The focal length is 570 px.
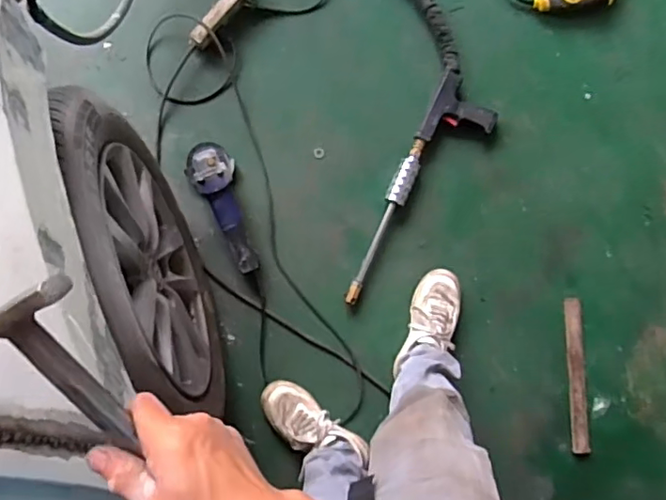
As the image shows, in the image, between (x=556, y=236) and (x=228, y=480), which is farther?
(x=556, y=236)

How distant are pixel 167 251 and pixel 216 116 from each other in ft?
1.295

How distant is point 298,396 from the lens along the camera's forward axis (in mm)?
1229

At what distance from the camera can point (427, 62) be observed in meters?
1.313

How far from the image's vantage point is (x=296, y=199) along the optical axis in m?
1.285

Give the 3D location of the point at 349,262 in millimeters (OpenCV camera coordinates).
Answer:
(37, 28, 1282)

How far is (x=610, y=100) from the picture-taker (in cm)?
144.3

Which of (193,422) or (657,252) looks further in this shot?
(657,252)

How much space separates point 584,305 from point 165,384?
3.262ft

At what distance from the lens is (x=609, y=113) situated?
1440 mm

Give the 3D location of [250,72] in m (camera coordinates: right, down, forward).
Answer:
(-0.189, -0.403, 1.297)

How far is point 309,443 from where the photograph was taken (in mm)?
1187

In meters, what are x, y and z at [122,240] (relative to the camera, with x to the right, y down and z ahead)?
(-0.306, -0.014, 0.822)

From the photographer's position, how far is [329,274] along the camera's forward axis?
1283 mm

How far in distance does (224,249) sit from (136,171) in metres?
0.304

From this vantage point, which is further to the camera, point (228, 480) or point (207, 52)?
point (207, 52)

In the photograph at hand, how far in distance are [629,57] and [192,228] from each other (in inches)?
45.05

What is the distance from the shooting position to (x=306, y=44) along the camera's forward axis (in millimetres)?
1306

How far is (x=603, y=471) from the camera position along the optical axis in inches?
49.92

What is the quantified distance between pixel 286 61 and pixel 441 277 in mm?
598

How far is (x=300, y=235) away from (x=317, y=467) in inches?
19.32
